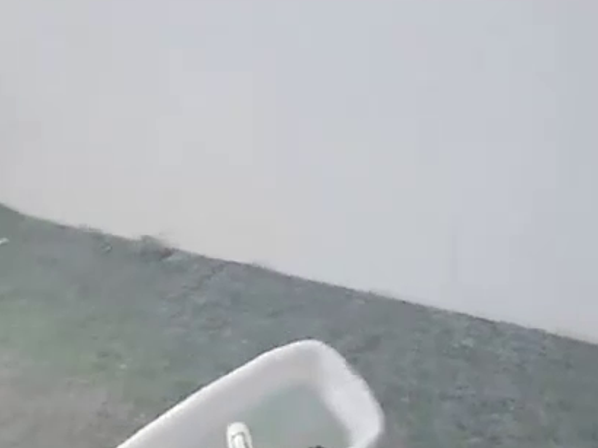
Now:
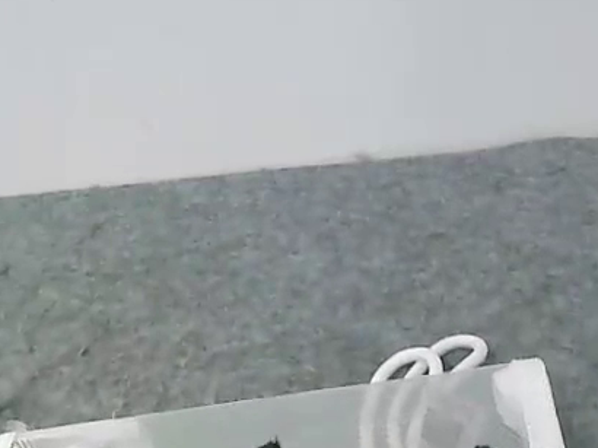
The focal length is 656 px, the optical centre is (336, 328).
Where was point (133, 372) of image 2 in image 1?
out of view
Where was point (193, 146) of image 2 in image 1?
[454, 287]
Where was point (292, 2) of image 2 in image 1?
[597, 202]
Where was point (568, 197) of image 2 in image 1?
out of view
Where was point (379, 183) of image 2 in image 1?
out of view
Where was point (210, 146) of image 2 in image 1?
[470, 292]
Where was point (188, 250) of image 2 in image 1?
[437, 401]
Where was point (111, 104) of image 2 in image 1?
[397, 235]
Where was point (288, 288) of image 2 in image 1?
out of view
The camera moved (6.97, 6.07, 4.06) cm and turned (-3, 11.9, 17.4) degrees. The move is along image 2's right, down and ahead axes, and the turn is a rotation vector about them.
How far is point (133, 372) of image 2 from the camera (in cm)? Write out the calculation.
In image 1: out of view, so can't triangulate
Depth: about 30.6 cm
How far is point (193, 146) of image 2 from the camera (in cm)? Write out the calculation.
In image 1: (454, 287)
Lens distortion: small
With the camera's turn undone = (454, 287) rotated by (3, -11.9, -17.4) degrees = (296, 241)
Disparity in x = 296 - 193 = 103 px
Pixels from centre = 296 - 336 = -40 px
Depth = (focal length * move right - pixels from centre * move ahead) / disparity = (656 * 6.97 - (-40) * 4.06) / 103 = (4572.32 - (-162.4)) / 103 = 4734.72 / 103 = 46.0 cm
